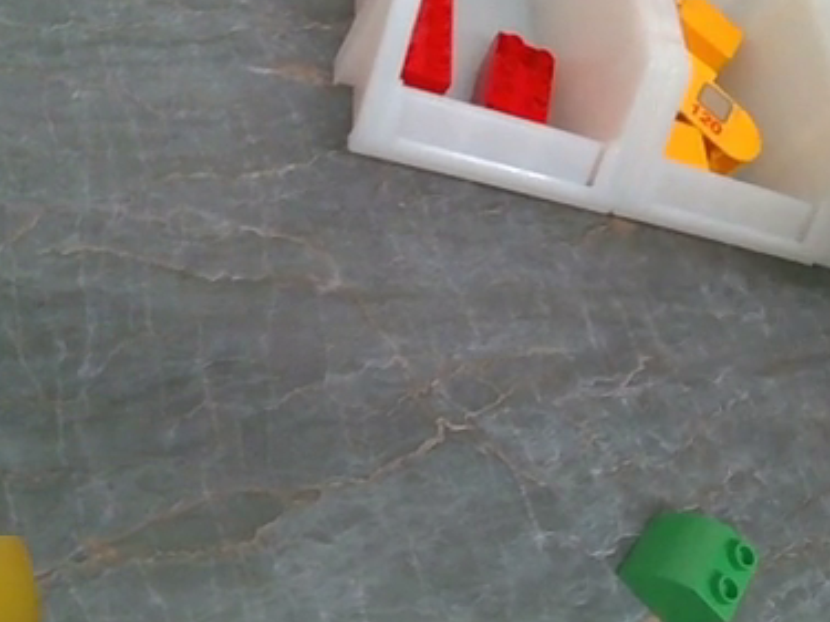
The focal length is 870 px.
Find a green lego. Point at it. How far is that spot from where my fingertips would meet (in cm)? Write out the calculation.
Where the fingertips would meet: pixel (458, 576), depth ≈ 9.4 cm
Green lego: pixel (687, 567), depth ≈ 30.7 cm
Ahead = object depth − fingertip depth = 30.7 − 9.4 = 21.3 cm
Right of the fingertips ≈ 8.4 cm
Down from the fingertips ≈ 7.6 cm
Total distance = √(ahead² + right² + down²) = √(21.3² + 8.4² + 7.6²) = 24.1 cm
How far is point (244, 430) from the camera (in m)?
0.287
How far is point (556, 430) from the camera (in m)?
0.342
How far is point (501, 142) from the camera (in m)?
0.349
